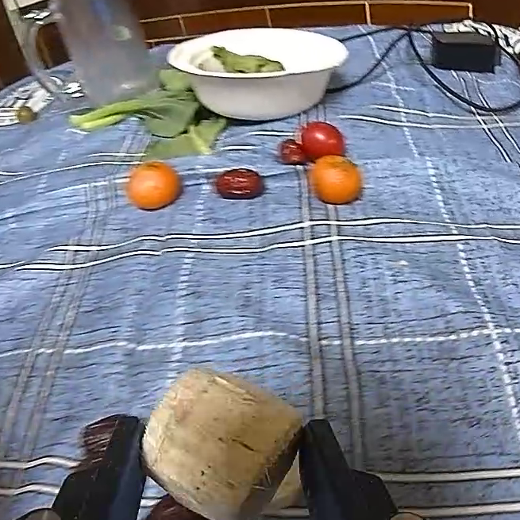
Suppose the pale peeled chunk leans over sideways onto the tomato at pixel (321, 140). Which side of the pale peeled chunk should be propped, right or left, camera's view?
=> Right
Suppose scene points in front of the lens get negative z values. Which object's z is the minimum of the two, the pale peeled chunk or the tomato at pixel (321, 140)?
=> The tomato
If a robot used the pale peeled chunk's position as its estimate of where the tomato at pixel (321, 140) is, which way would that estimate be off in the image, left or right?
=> Left
